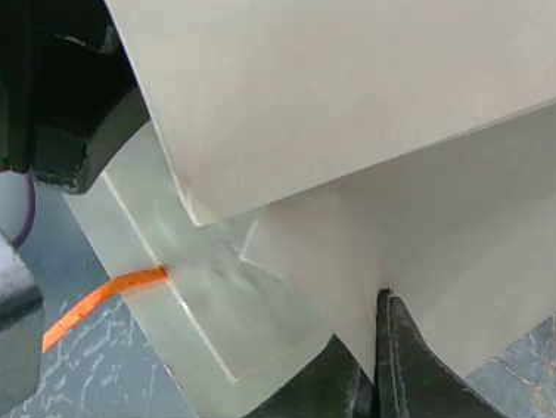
- camera depth of the point at (307, 392) (m): 0.088
- closer to viewer the point at (137, 177) vs the point at (391, 307): point at (391, 307)
- Euclidean distance the point at (89, 343) to the point at (391, 307) (m): 0.438
- viewer distance to the point at (18, 263) (m): 0.082
- camera range to the point at (89, 343) (m): 0.523
- farther target (the point at (14, 297), the point at (342, 349)): point at (342, 349)
